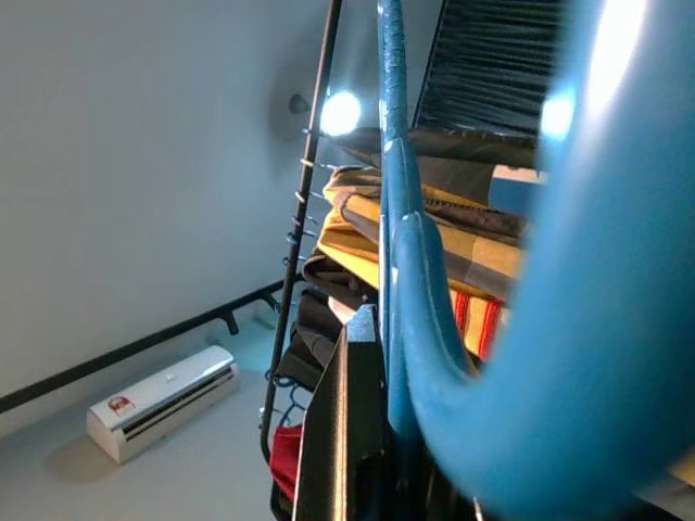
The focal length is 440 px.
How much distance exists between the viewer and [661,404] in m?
0.042

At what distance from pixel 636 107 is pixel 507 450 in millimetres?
38

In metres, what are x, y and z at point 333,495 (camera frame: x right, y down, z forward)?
(-0.001, 0.036, 0.063)

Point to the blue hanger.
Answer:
(404, 283)

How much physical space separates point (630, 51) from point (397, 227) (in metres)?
0.047

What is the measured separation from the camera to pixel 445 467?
5.8cm

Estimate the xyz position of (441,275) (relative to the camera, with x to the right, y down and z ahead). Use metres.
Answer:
(0.017, 0.004, 0.071)

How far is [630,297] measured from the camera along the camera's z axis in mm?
41

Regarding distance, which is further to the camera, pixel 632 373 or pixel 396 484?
pixel 396 484

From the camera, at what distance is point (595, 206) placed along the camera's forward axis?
43 mm

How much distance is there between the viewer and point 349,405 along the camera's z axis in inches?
2.77

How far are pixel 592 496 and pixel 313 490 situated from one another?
3.8cm

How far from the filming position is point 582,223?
0.043m

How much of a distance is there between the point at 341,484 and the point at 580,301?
0.043 metres

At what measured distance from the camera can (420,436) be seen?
6.6 cm

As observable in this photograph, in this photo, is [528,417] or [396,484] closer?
[528,417]

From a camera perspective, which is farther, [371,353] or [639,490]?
[371,353]

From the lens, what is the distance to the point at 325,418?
0.233 feet
